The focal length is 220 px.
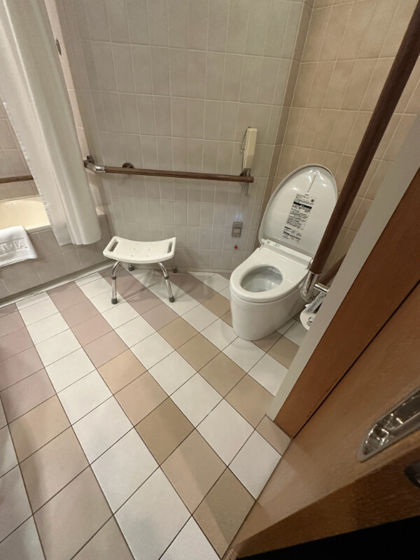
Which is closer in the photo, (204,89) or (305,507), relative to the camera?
(305,507)

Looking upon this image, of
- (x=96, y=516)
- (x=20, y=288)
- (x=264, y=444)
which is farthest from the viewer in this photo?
(x=20, y=288)

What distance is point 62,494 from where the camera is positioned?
84cm

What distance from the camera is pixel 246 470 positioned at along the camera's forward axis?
92 cm

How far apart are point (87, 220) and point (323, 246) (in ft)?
5.19

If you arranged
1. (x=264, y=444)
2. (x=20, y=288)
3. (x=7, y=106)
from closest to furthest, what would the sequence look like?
(x=264, y=444) → (x=7, y=106) → (x=20, y=288)

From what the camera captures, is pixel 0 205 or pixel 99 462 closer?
pixel 99 462

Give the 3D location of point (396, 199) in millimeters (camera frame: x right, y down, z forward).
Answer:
(337, -145, 400)

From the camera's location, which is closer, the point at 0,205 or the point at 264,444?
the point at 264,444

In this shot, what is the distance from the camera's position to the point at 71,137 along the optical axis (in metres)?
1.33

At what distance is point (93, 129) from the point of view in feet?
4.49

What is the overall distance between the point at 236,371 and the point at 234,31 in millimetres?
1755

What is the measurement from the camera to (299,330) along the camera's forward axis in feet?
5.00

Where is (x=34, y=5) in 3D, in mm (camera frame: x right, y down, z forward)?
(-794, -1244, 1002)

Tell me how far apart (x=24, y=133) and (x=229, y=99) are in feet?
3.88

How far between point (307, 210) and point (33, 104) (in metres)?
1.59

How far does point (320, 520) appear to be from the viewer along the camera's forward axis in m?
0.28

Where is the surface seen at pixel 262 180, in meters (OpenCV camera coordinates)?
(0.36, -0.68, 1.52)

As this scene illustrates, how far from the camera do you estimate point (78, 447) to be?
0.96 meters

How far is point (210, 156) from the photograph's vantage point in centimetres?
142

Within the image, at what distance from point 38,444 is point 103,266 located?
1.35 metres

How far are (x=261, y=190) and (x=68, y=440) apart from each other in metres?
1.76

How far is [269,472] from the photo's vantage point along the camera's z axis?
912 millimetres
